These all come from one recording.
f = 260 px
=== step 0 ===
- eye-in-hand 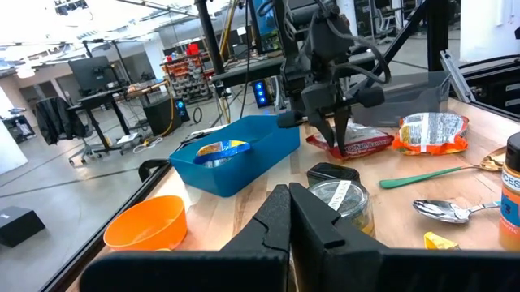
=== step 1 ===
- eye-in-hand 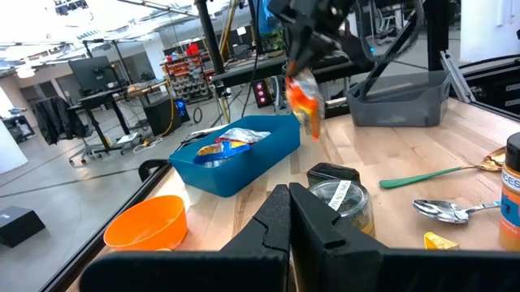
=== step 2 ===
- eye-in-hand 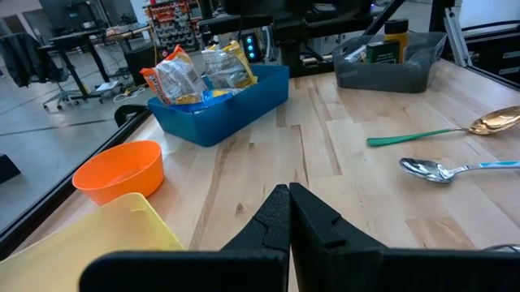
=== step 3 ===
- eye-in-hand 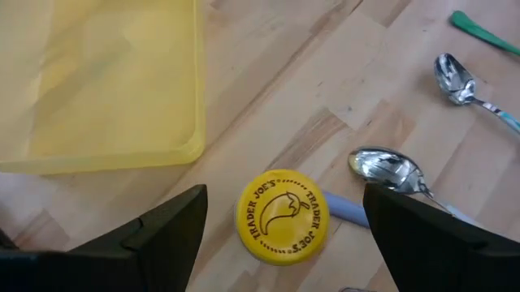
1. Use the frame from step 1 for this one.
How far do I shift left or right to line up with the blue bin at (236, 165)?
5.7 centimetres left
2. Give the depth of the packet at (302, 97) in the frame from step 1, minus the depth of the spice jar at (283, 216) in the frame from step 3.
30.8 centimetres
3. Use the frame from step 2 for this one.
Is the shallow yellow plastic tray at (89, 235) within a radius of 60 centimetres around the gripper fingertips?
Yes
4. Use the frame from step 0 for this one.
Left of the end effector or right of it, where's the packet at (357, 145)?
Right
